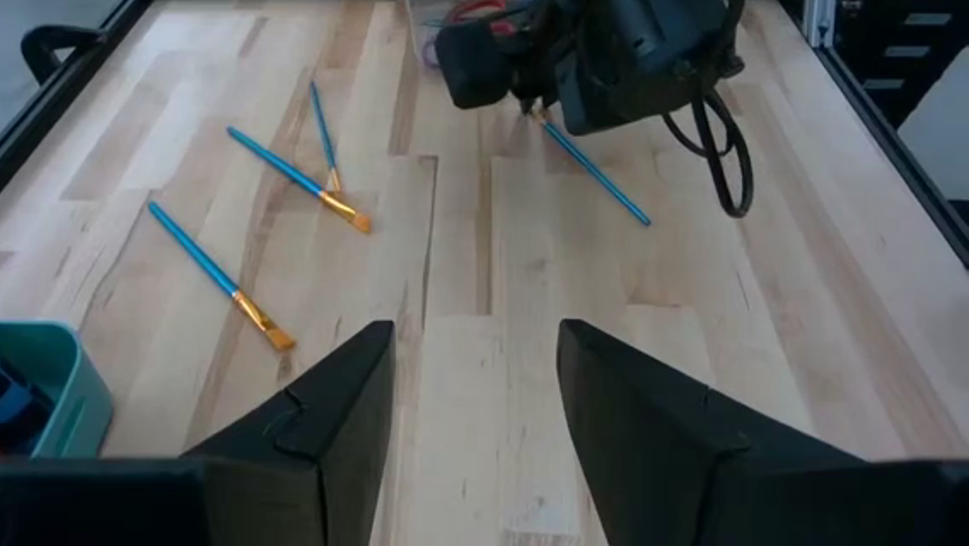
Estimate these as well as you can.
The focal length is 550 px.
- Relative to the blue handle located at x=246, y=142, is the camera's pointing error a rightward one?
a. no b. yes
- b.
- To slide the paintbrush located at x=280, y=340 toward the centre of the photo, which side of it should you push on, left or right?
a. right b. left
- b.
